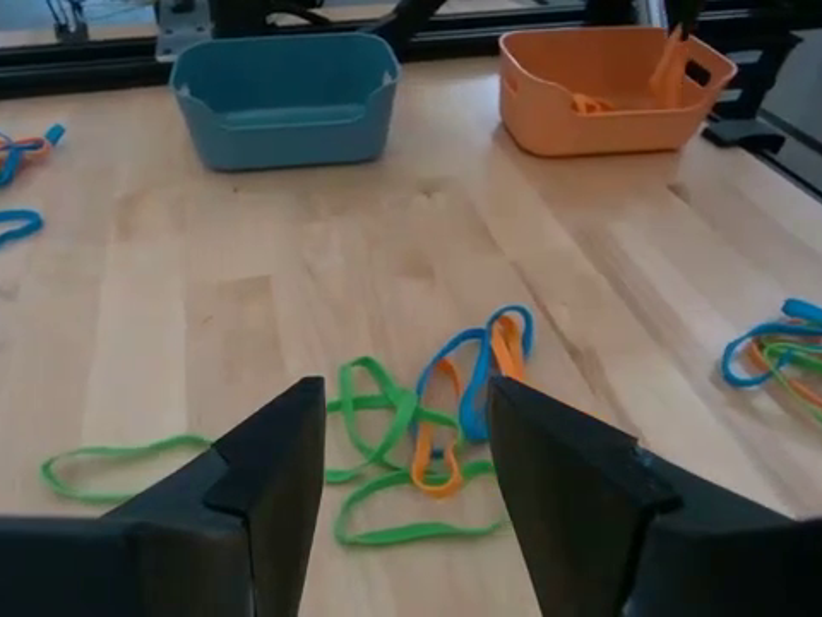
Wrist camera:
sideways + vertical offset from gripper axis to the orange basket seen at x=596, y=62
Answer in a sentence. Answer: It's 7.1 in right and 3.7 in up in the gripper's frame.
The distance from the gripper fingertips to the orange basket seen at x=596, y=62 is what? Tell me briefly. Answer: Estimated at 17.5 in.
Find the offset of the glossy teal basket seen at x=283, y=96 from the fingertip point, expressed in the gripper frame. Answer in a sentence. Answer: Move the gripper 2.8 in left, 2.7 in up and 14.8 in forward.
